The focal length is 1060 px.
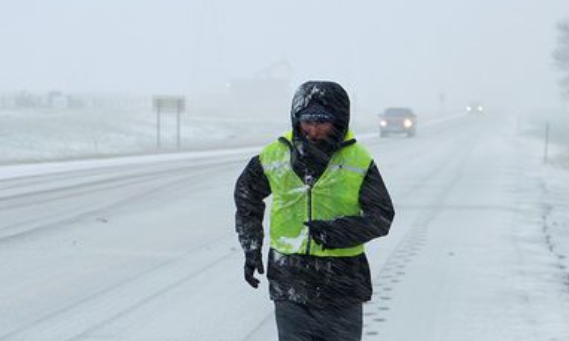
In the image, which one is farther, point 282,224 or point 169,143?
point 169,143

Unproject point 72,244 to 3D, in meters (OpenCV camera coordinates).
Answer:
(-2.68, 0.94, 13.50)

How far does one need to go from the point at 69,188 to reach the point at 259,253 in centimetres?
1834

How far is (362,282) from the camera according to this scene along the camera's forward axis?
4429 mm

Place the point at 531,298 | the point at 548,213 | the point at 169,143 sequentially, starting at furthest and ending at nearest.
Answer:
the point at 169,143 > the point at 548,213 > the point at 531,298

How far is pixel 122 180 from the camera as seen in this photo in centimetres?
2486

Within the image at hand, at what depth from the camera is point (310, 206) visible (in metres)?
4.36

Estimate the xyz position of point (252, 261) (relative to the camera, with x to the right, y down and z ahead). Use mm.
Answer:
(-139, 394, 4590)

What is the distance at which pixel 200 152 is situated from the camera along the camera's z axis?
41872 mm

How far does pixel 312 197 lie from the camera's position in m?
4.37

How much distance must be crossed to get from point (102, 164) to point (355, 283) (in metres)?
28.9

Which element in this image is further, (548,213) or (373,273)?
(548,213)

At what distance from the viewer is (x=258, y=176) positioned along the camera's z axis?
4.52m

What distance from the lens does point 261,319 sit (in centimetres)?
889

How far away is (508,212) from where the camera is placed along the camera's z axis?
1859cm

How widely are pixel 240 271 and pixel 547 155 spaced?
30480 mm

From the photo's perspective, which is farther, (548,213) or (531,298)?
(548,213)

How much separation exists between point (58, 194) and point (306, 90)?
1720 cm

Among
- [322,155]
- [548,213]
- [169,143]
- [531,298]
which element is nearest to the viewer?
[322,155]

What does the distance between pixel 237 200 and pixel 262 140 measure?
5238 centimetres

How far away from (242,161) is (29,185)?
34.6ft

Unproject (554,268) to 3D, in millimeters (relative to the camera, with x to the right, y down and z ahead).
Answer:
(3140, 1140, 12148)

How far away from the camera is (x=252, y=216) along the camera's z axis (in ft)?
15.1
